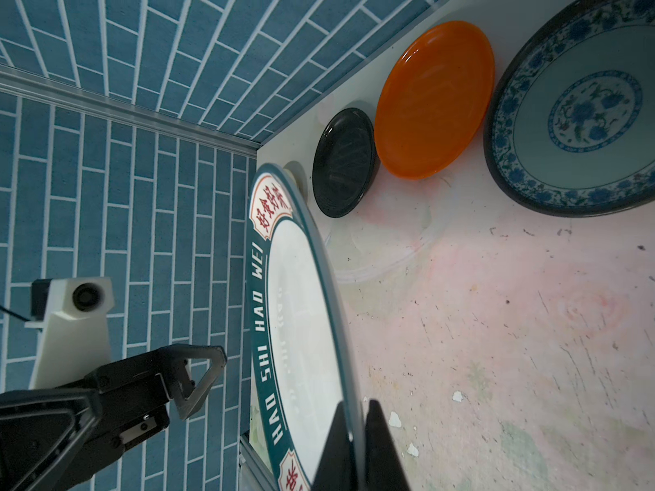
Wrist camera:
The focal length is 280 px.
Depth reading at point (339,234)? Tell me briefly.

Around 44.2 centimeters.

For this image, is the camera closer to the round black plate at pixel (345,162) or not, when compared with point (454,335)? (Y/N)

N.

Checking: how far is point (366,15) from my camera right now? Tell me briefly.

Around 37.1 centimeters.

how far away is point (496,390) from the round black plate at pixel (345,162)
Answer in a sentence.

I'd say 33.4 centimeters.

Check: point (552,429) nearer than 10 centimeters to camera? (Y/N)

N.

